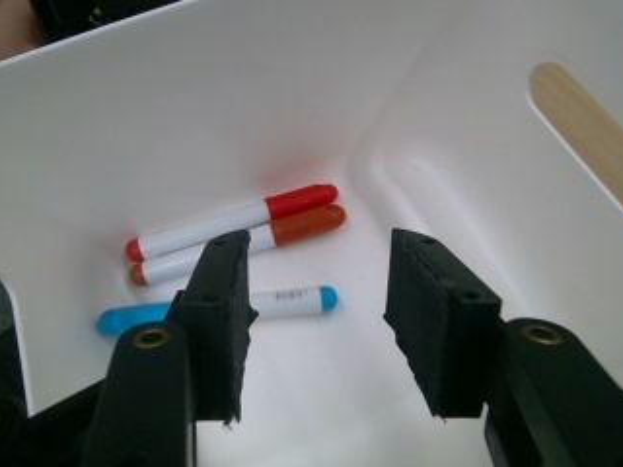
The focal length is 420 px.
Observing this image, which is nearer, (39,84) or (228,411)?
(228,411)

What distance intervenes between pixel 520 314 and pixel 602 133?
0.11 m

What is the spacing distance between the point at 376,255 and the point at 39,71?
0.20 meters

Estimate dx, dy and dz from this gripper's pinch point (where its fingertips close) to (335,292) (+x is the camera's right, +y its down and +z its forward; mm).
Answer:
(13, 28, 138)

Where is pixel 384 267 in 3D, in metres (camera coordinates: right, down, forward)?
(0.044, 0.021, 0.261)

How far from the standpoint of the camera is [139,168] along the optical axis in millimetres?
206

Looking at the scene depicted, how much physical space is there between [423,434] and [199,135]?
0.636 feet

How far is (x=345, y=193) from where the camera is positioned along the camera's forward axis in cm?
28.1

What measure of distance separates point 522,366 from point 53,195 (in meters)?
0.20

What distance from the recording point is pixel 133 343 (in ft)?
0.22

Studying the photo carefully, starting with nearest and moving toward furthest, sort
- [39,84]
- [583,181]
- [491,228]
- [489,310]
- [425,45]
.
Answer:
[489,310] → [39,84] → [583,181] → [425,45] → [491,228]

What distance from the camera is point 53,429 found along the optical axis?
62 mm

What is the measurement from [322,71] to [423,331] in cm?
16.0

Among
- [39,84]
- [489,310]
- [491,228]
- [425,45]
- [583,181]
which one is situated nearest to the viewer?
[489,310]

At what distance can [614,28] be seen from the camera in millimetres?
163

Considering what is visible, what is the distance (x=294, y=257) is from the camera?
261 millimetres

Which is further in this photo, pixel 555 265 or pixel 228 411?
pixel 555 265

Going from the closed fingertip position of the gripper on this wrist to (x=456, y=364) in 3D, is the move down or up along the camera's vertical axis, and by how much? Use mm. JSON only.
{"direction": "down", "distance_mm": 17}

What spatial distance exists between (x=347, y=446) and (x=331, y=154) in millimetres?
168

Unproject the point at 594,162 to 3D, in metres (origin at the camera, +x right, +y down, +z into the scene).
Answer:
(0.122, -0.031, 0.190)

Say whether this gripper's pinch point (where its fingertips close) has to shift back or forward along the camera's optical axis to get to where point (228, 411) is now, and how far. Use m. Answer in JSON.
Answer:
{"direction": "back", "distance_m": 0.036}

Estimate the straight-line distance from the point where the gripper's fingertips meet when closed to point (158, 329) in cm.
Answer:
5.1

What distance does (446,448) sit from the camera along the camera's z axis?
22.6 centimetres

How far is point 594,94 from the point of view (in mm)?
178

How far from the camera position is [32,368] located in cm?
15.7

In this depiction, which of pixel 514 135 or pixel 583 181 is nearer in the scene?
pixel 583 181

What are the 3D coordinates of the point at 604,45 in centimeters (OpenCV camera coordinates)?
(11.1, -7.2, 16.8)
